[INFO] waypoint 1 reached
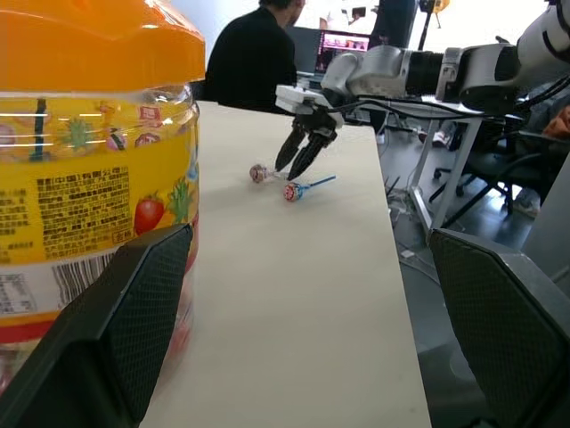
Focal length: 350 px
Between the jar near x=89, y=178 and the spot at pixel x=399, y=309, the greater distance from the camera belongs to the spot at pixel x=399, y=309.
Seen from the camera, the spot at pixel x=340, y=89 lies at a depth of 460 millimeters.
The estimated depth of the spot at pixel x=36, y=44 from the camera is 91 millimeters.
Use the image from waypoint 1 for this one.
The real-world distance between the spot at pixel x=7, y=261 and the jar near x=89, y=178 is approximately 40 millimeters.
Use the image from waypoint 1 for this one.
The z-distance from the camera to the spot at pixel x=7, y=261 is 115 millimeters.
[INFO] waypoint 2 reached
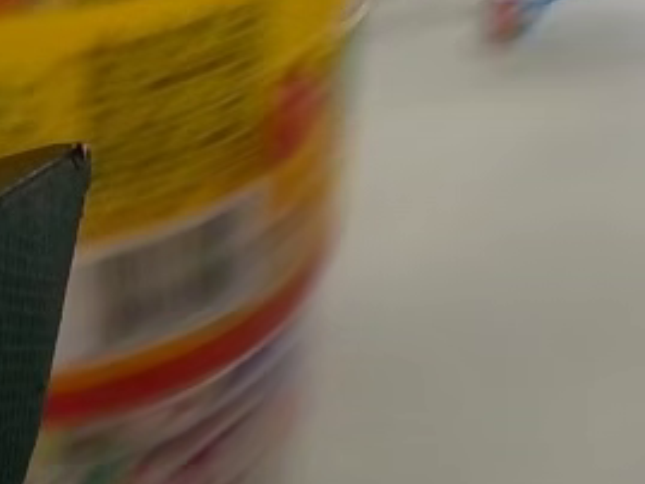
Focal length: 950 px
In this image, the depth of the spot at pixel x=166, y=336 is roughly 151 millimeters.
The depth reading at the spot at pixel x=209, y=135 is 129 millimeters.
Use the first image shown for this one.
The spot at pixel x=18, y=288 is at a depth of 121 millimeters.
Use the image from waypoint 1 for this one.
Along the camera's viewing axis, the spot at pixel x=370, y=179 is 565 millimeters out.
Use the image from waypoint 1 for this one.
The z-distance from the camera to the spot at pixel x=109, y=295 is 62 millimeters.
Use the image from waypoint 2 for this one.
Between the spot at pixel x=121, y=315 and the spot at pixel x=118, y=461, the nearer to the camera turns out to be the spot at pixel x=121, y=315.
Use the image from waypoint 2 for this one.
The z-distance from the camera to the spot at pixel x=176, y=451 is 176 millimeters.
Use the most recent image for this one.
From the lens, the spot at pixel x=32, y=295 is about 84 millimeters away.
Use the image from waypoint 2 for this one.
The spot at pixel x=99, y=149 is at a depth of 122 millimeters.
